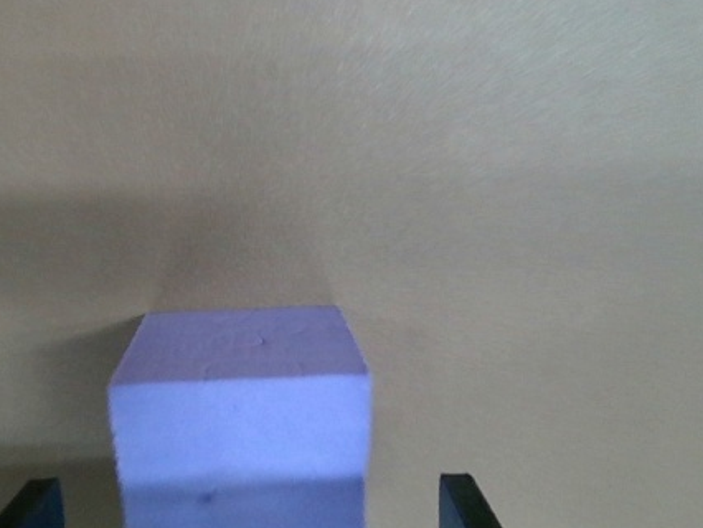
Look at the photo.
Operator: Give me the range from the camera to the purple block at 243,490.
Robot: Around 0.143 meters.
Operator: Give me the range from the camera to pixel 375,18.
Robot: Around 0.185 meters.
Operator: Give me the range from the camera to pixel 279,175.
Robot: Around 0.189 meters.
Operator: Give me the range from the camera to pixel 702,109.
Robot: Around 0.207 meters.
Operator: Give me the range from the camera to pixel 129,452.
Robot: Around 0.137 meters.
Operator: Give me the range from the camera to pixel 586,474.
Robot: Around 0.229 meters.
